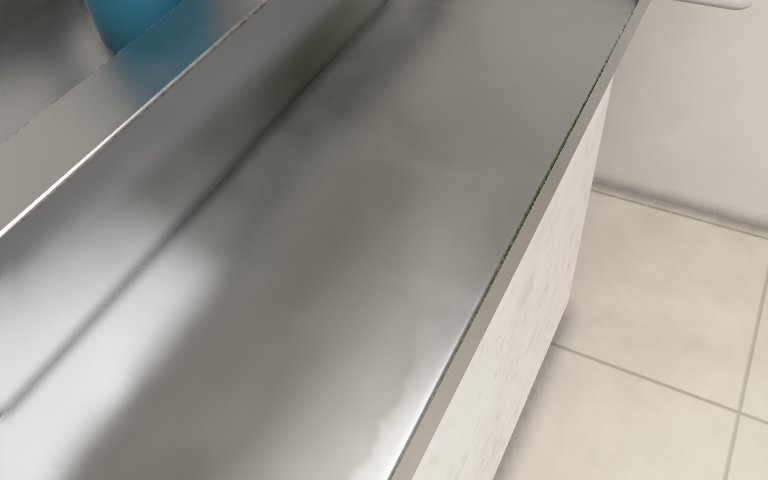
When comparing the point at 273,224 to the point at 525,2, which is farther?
the point at 525,2

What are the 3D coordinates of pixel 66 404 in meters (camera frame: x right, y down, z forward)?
(-0.117, 0.061, 0.248)

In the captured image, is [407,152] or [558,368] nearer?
[407,152]

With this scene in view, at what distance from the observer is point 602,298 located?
1.407 meters

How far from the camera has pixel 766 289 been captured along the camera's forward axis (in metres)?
1.386

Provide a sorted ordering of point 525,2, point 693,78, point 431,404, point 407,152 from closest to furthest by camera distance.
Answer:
point 431,404 → point 407,152 → point 525,2 → point 693,78

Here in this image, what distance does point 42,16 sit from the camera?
1.417ft

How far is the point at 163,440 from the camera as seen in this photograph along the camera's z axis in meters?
0.235

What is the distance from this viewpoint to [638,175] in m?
1.555

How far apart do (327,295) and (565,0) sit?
0.247 metres

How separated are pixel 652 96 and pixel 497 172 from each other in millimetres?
1228

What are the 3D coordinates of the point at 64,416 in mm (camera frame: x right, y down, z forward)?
(-116, 64, 244)

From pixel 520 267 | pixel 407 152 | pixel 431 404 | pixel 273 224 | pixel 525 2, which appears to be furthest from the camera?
pixel 520 267

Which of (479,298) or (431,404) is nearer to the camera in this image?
(431,404)

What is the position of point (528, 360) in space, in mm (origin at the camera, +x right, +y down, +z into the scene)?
(236, 197, 1096)

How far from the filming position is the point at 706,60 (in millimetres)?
1286

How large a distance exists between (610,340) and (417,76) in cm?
110.8

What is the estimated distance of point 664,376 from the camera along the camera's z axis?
1.278 meters

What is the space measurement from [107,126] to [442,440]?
0.511 meters

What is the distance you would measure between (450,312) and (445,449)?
19.05 inches

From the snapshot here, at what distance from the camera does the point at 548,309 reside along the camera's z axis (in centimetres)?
112.6

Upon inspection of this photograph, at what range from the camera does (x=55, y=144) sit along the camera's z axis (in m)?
0.253

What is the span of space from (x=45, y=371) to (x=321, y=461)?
11.7 centimetres
